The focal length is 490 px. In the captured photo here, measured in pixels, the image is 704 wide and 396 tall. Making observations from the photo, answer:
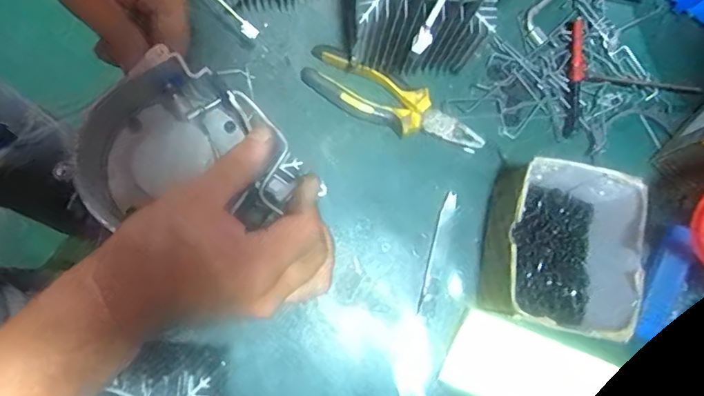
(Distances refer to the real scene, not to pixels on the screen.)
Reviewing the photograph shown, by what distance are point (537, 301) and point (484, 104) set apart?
0.698 feet

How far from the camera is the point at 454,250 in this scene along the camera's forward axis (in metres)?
0.51

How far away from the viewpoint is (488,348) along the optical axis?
49.0cm

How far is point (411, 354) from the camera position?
1.590 ft

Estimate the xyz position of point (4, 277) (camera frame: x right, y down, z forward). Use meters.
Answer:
(-0.527, 0.121, 0.745)

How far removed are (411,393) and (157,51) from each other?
376mm

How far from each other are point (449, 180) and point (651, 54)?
0.929 feet

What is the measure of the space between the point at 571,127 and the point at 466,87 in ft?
0.40

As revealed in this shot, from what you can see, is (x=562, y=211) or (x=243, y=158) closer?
(x=243, y=158)

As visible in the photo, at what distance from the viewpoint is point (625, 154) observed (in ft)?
1.71

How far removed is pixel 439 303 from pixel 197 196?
0.30m

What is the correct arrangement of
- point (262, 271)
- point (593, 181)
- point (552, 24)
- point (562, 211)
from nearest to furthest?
point (262, 271), point (593, 181), point (562, 211), point (552, 24)

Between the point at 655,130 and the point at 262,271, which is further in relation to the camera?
the point at 655,130

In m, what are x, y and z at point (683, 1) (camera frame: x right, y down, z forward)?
(0.369, -0.219, 0.546)

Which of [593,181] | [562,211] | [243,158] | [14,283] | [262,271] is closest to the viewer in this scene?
[262,271]

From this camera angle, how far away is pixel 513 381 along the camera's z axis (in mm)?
488

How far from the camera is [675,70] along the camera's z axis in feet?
1.81

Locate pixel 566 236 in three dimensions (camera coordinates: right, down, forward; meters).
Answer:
(0.218, 0.039, 0.501)

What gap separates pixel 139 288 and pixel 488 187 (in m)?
0.38

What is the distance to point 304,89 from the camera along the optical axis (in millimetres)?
530

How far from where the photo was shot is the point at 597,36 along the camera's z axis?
54.5 centimetres

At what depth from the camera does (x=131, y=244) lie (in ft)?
0.83
